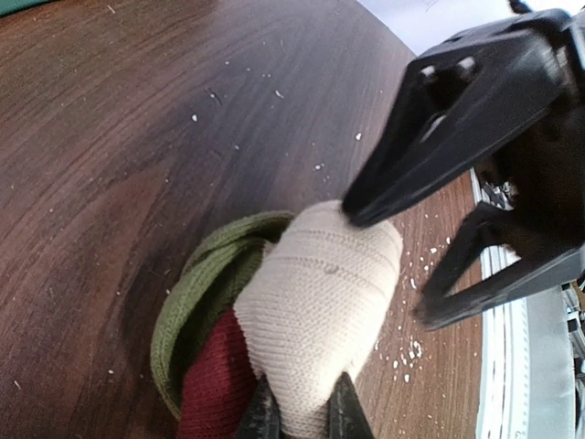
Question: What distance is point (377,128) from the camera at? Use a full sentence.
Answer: Point (377,128) appears at a camera distance of 217 mm.

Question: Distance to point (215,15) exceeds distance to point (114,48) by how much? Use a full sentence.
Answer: From the camera, point (215,15) is more distant than point (114,48) by 49 mm.

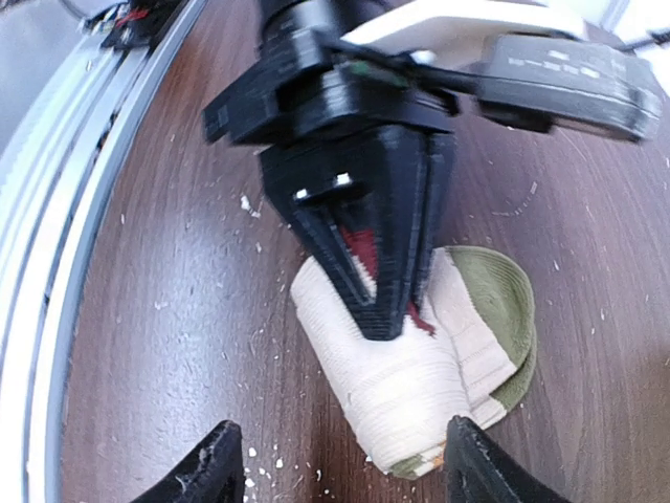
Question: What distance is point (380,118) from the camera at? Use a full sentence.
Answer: Point (380,118) appears at a camera distance of 104 mm.

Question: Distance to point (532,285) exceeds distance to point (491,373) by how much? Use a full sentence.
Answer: From the camera, point (532,285) is more distant than point (491,373) by 39 mm.

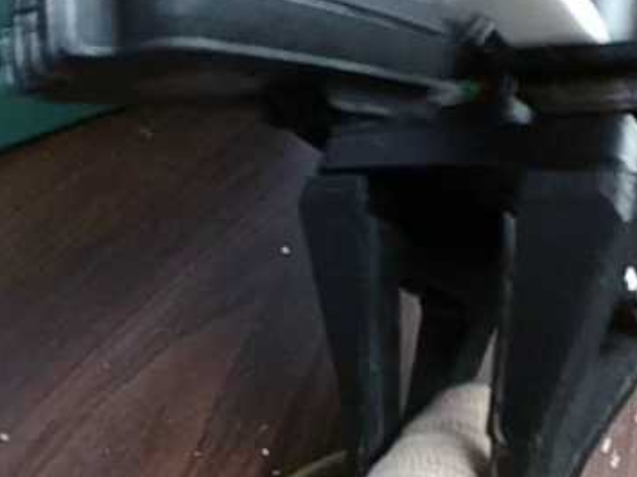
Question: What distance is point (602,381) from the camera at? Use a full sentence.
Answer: Point (602,381) appears at a camera distance of 112 mm.

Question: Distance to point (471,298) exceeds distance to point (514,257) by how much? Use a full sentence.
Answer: From the camera, point (471,298) is more distant than point (514,257) by 55 mm.

